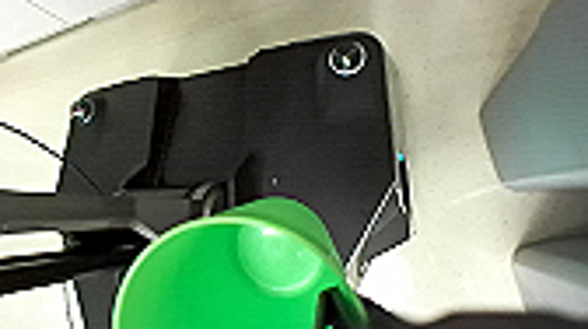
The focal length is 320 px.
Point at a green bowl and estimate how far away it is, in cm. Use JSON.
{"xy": [236, 271], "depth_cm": 18.4}
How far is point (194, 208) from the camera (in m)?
0.389
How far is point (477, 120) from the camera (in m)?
0.675
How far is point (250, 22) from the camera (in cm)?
88.8
